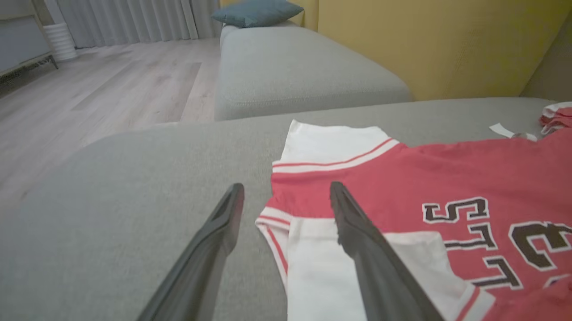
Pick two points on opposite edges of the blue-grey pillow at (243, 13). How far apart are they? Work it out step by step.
Actual span ≈ 60.9 cm
Edge pixels: (213, 13), (298, 13)
Span in pixels = 298 - 213 = 85 px
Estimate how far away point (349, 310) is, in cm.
14.3
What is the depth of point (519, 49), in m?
0.507
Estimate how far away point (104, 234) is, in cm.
20.2
